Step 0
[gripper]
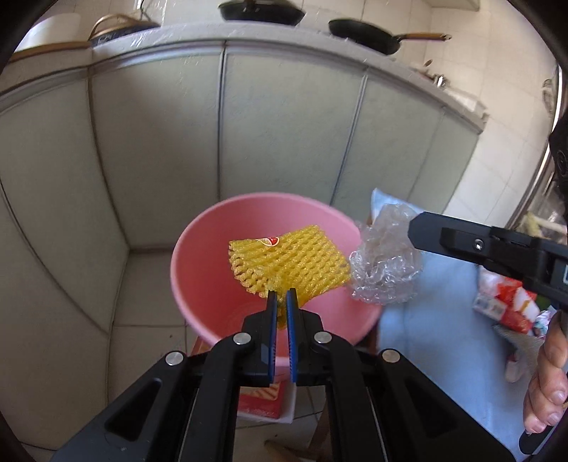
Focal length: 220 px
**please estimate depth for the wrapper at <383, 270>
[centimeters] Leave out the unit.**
13.2

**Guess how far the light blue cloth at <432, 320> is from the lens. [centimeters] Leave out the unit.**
19.2

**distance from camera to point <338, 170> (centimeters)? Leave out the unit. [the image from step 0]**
69.1

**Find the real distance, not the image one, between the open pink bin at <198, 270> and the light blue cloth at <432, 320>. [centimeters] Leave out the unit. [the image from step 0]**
27.8

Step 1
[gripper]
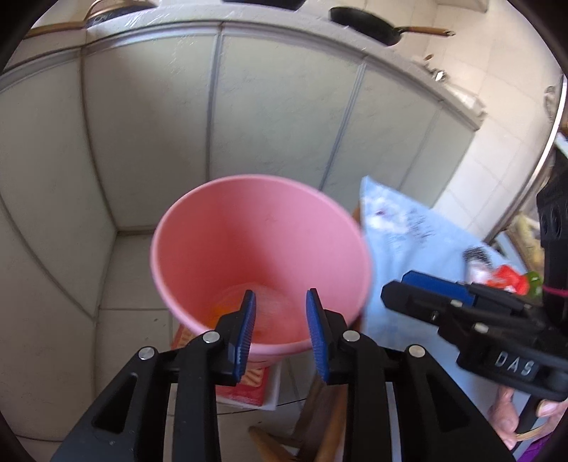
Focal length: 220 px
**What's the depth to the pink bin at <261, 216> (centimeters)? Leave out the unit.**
31.4

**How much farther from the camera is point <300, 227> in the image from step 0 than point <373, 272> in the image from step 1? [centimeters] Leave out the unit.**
9.7

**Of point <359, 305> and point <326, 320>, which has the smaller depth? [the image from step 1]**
point <326, 320>

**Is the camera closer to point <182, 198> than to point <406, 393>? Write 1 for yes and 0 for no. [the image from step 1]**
0

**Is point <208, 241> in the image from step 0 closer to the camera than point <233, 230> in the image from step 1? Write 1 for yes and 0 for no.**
1

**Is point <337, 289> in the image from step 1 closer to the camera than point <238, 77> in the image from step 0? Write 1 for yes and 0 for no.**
1

